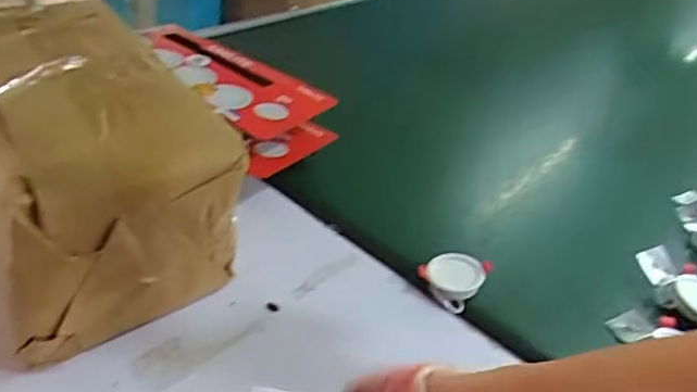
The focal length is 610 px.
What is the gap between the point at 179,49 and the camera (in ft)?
3.413

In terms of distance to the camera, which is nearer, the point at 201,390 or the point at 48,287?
the point at 48,287

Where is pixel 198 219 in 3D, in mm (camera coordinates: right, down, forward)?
(-164, 26, 657)

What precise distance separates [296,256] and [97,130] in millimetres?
315

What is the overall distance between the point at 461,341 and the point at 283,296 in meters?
0.230

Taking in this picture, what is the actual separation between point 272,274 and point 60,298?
272 mm

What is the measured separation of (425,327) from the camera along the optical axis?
0.782 m

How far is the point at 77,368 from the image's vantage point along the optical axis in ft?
2.053

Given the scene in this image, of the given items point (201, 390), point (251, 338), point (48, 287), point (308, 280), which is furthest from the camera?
point (308, 280)

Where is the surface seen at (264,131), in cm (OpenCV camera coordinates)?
(-12.5, -9.6, 90.2)

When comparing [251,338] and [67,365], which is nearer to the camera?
[67,365]

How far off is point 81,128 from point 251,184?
1.070 feet

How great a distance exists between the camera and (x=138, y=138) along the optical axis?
2.080 ft

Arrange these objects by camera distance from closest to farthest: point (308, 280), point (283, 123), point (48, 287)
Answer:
point (48, 287) → point (308, 280) → point (283, 123)

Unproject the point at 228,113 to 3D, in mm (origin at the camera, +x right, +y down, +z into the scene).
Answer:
(-176, -121, 884)

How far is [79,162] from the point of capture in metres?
0.573

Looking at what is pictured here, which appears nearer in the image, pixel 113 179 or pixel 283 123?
pixel 113 179

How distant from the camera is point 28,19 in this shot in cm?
82.1

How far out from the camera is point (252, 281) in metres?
0.770

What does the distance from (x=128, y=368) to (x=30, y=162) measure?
23.6 cm

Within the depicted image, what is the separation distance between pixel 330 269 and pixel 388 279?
80 mm

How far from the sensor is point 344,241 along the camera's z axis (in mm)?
870

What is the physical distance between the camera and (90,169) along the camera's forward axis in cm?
57.6
